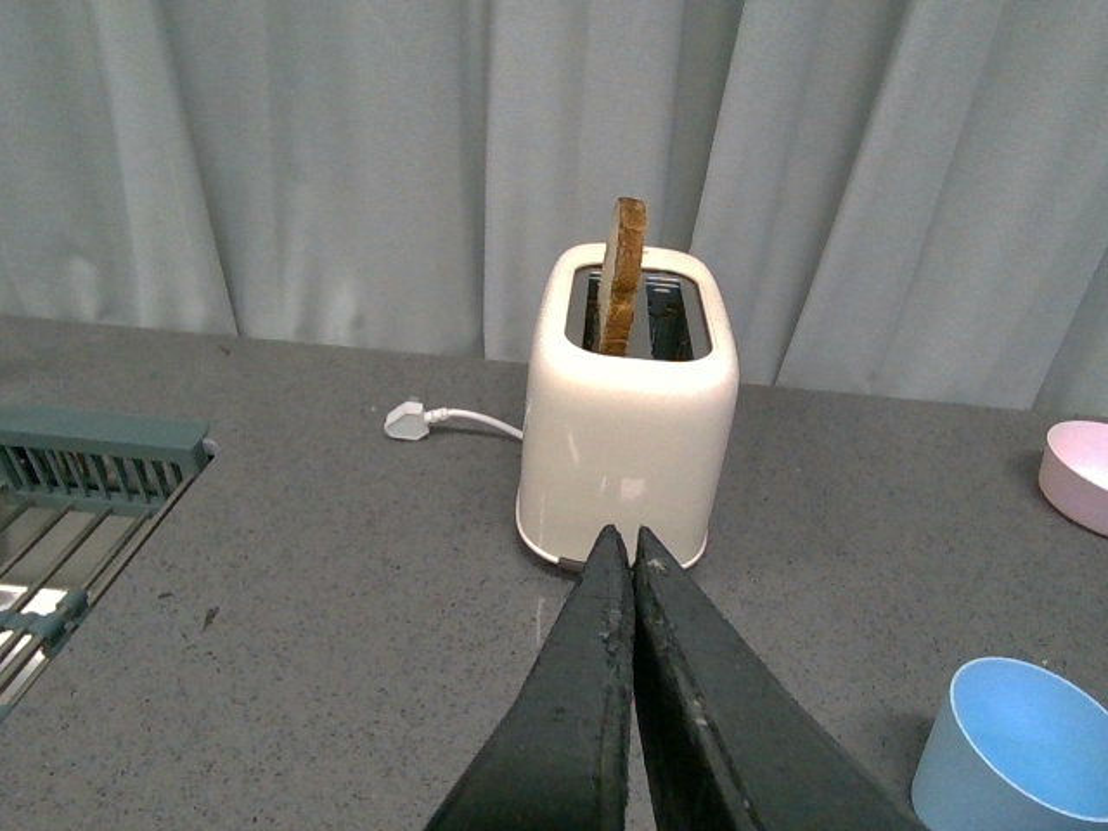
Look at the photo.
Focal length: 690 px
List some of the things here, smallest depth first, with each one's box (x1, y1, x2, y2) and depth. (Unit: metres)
blue cup: [912, 658, 1108, 831], 0.348 m
brown bread slice: [597, 197, 647, 357], 0.385 m
white toaster: [516, 244, 739, 568], 0.406 m
green dish rack: [0, 407, 209, 720], 0.600 m

